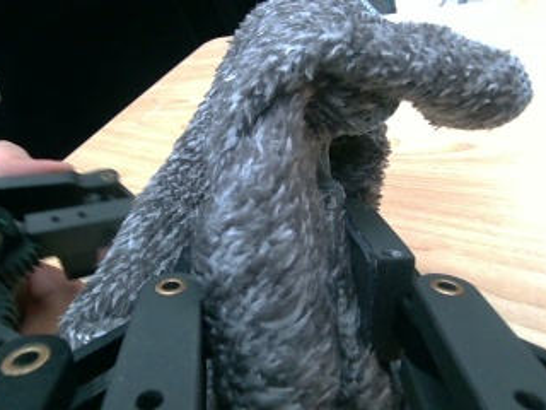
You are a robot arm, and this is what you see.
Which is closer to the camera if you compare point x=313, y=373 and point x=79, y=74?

Point x=313, y=373

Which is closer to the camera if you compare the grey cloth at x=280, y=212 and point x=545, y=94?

The grey cloth at x=280, y=212

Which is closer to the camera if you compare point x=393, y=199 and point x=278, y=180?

Point x=278, y=180

